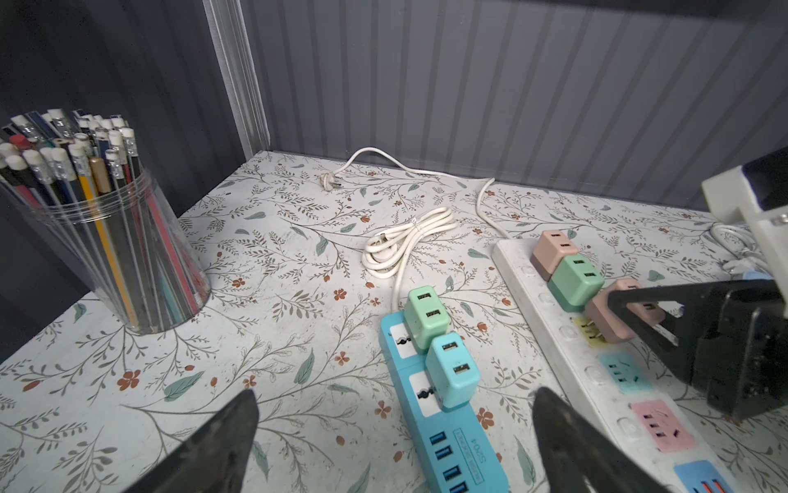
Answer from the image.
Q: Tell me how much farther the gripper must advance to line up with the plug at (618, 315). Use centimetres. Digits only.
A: 13.5
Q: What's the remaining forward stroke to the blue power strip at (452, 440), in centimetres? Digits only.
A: 6.6
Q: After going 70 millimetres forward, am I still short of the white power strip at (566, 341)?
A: yes
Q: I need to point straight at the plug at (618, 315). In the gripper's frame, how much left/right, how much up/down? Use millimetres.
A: right: 206 and down: 78
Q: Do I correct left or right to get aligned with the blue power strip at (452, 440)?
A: right
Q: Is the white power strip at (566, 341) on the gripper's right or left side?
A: right
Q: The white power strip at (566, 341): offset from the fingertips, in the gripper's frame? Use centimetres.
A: right: 17.8, down: 11.9 and forward: 14.7
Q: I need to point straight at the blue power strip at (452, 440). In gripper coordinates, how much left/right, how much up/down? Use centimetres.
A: right: 4.6 and down: 13.1
